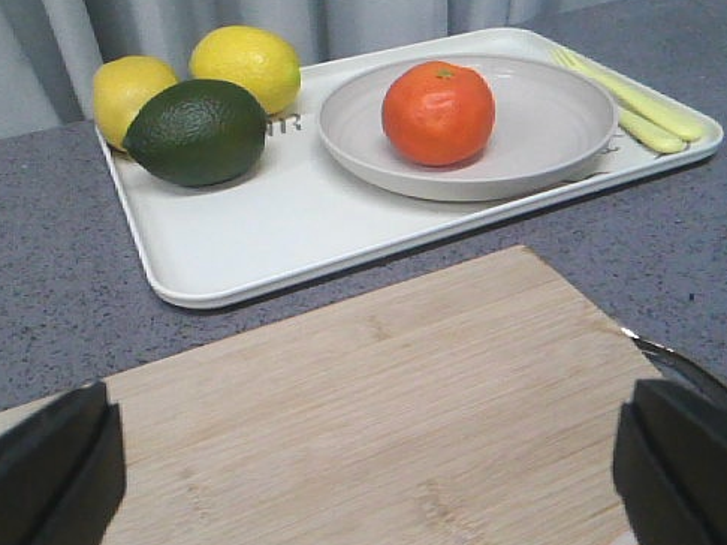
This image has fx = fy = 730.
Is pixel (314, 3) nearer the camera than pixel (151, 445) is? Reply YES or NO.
NO.
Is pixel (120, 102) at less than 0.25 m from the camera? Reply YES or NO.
NO.
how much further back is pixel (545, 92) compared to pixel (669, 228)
About 0.126 m.
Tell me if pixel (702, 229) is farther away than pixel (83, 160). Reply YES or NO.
NO.
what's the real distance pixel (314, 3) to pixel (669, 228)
About 0.373 m.
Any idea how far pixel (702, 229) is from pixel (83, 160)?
About 0.406 m.
